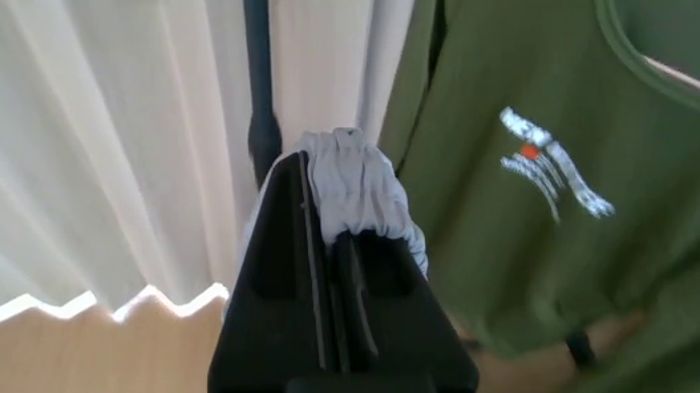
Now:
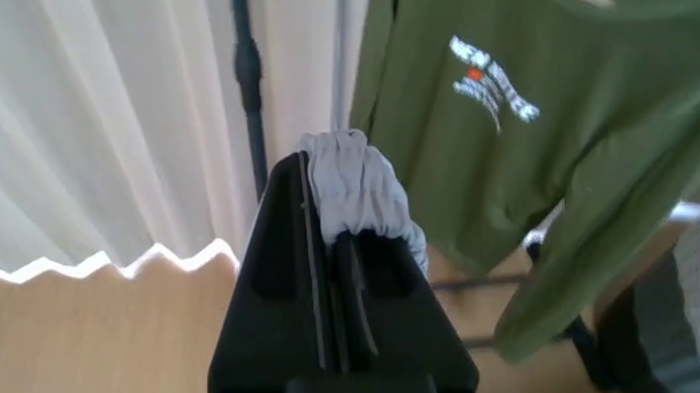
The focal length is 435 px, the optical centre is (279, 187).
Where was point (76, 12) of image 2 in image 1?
[61, 52]
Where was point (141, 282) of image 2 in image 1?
[131, 325]
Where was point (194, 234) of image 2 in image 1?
[190, 280]
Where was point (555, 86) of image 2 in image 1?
[640, 184]
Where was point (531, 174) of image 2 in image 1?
[594, 274]
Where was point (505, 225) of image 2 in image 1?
[552, 319]
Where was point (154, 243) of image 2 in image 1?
[147, 285]
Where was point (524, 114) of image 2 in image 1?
[592, 208]
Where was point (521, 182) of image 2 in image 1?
[578, 279]
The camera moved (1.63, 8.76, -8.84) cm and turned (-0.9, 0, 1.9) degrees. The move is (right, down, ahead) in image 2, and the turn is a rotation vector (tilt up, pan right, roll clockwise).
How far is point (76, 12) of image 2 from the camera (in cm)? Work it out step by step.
Match in image 1: (61, 52)
Lens distortion: small
Without the rotation = (61, 52) rotated by (0.9, 0, -1.9) degrees = (55, 52)
Parallax in y = 52 - 12 = 40 px
Pixels from centre = 52 - 187 = -135 px
Depth = (focal length * move down - pixels from centre * move ahead) / parallax = (435 * 8.76 - (-135) * (-8.84)) / 40 = (3810.6 - 1193.4) / 40 = 2617.2 / 40 = 65.4 cm
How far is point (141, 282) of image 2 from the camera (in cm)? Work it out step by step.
Match in image 1: (131, 325)
Lens distortion: small
Without the rotation = (131, 325) rotated by (0.9, 0, -1.9) degrees = (136, 322)
Parallax in y = 322 - 282 = 40 px
Pixels from centre = 322 - 187 = 135 px
Depth = (focal length * move down - pixels from centre * move ahead) / parallax = (435 * 8.76 - 135 * (-8.84)) / 40 = (3810.6 - (-1193.4)) / 40 = 5004 / 40 = 125.1 cm
